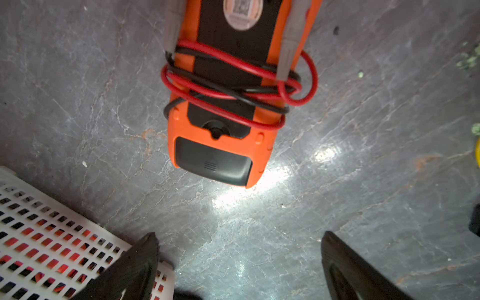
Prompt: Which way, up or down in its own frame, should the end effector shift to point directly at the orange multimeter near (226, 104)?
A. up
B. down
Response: A

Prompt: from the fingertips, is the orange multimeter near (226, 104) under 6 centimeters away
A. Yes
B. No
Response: B

